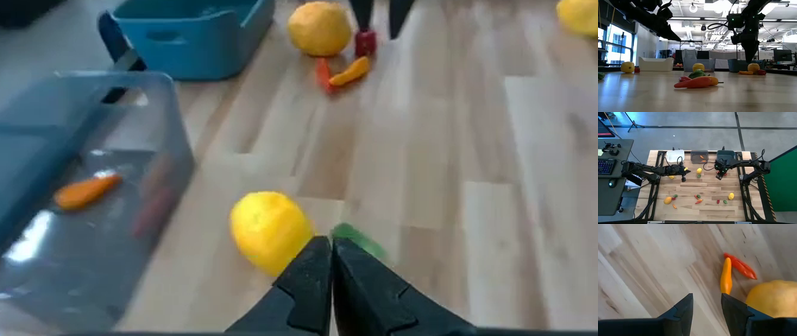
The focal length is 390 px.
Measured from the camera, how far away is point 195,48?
40.5 centimetres

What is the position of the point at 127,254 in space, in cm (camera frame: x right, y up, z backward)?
(-11.5, -5.8, -25.5)

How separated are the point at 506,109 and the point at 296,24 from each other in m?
0.232

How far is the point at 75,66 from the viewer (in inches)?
96.62

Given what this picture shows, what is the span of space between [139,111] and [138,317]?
0.244m

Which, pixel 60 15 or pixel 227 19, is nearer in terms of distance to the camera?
pixel 227 19

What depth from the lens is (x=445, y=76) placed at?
39.5cm

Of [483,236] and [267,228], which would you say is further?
[483,236]

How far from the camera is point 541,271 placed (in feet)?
0.785

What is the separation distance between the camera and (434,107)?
1.192ft

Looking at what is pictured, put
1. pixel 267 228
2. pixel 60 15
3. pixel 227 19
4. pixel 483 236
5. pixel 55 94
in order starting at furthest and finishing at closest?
pixel 60 15 > pixel 227 19 > pixel 55 94 > pixel 483 236 > pixel 267 228

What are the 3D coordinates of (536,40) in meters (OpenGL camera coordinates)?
(0.256, 0.138, -0.420)

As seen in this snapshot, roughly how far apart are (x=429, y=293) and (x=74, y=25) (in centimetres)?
339.8

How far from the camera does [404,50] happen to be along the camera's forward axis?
43.9 centimetres

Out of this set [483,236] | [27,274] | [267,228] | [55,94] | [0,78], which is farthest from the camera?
[0,78]

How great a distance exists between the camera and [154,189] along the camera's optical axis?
0.282 m

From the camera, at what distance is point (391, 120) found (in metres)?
0.359

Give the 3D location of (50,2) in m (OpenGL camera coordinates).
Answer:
(-2.000, 1.327, -3.143)

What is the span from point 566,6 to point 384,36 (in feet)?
0.616

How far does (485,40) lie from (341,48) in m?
0.159

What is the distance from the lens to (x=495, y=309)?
226mm

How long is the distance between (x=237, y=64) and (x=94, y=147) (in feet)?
0.567

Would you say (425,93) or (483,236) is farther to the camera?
(425,93)
